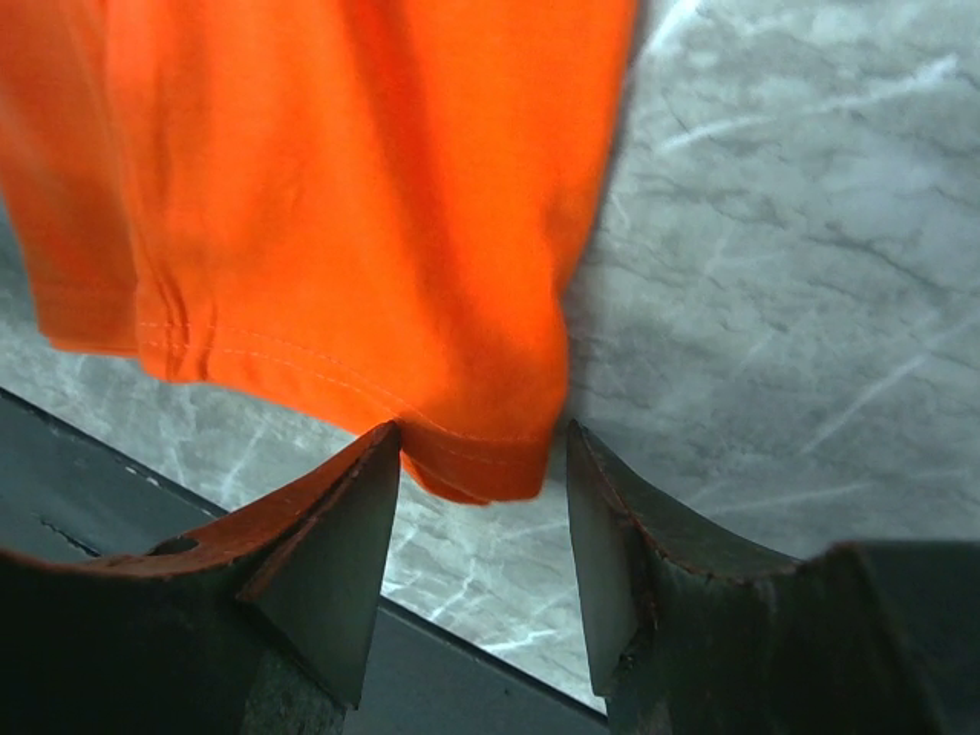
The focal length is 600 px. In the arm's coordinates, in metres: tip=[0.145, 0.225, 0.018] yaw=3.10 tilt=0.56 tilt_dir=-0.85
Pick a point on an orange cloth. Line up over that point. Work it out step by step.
Orange cloth: at (317, 207)
Spot straight below the gripper: (480, 439)
Error right in the image ≈ -0.042 m
Error up in the image ≈ 0.053 m
Image right, in the arm's axes = (cos(yaw), sin(yaw)) = (cos(3.10), sin(3.10)) = (-0.999, 0.042)
Image up, in the arm's axes = (-sin(yaw), cos(yaw)) = (-0.042, -0.999)
Move = error right × image right + error up × image up = -0.042 × (-0.999, 0.042) + 0.053 × (-0.042, -0.999) = (0.040, -0.055) m
New position = tip + move = (0.145, 0.225) + (0.040, -0.055) = (0.185, 0.170) m
Distance to move = √(0.040² + (-0.055)²) = 0.068 m
Lined up before moving (within 0.02 m)? 0.068 ≥ 0.02, so no
